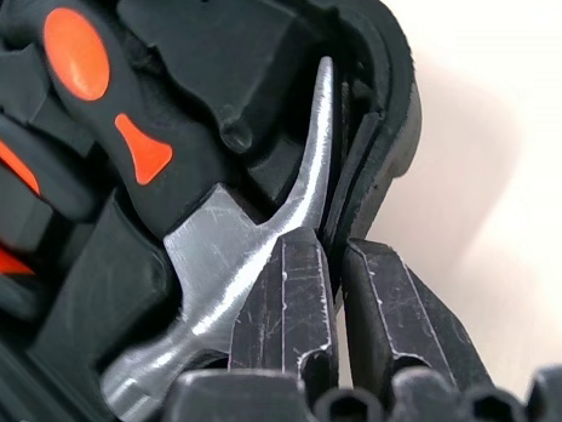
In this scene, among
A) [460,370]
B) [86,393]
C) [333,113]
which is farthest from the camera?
[86,393]

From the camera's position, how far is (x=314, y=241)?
9.4cm

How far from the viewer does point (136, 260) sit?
0.421 feet

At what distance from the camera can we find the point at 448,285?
5.56 inches

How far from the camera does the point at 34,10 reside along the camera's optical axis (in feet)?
0.537

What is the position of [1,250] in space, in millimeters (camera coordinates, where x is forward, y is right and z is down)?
(159, -91, 13)

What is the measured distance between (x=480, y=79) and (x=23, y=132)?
0.152 meters

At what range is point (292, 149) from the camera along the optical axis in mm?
119

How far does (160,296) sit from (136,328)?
0.015 m

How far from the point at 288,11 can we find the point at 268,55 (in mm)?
11

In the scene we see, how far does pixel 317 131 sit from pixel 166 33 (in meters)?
0.054

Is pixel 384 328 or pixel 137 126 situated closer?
pixel 384 328

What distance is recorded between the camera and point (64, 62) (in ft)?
0.492

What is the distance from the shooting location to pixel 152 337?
0.125 meters

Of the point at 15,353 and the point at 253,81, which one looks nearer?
the point at 253,81

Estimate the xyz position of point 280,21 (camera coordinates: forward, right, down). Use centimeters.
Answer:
(11.6, 0.0, -4.5)

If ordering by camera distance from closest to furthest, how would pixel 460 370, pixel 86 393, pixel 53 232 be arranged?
pixel 460 370
pixel 86 393
pixel 53 232

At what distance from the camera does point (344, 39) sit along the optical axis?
0.111 m

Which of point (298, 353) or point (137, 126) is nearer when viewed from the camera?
point (298, 353)

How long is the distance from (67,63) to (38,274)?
66 millimetres

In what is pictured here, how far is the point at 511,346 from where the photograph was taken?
0.130m

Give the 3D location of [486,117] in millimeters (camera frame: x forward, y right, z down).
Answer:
(158, 68, -31)

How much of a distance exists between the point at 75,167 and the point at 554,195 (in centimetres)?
14.6
